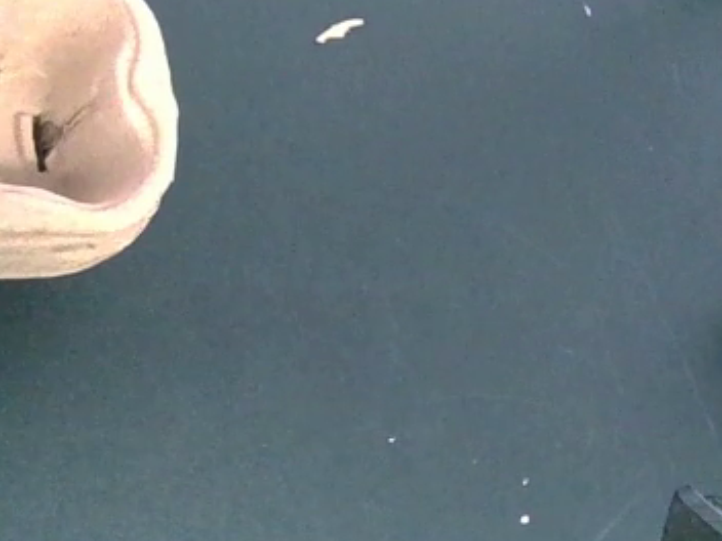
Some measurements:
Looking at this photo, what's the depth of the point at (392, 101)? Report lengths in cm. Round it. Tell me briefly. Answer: In camera coordinates, the point at (392, 101) has a depth of 43 cm.
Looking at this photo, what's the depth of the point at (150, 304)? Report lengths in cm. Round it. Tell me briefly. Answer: In camera coordinates, the point at (150, 304) has a depth of 30 cm.
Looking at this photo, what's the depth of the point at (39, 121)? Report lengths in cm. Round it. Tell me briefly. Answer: In camera coordinates, the point at (39, 121) has a depth of 26 cm.
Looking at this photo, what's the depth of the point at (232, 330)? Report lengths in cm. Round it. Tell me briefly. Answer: In camera coordinates, the point at (232, 330) has a depth of 32 cm.
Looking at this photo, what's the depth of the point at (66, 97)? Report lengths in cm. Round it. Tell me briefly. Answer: In camera coordinates, the point at (66, 97) has a depth of 25 cm.
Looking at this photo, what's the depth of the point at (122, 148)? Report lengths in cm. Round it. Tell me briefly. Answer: In camera coordinates, the point at (122, 148) has a depth of 24 cm.
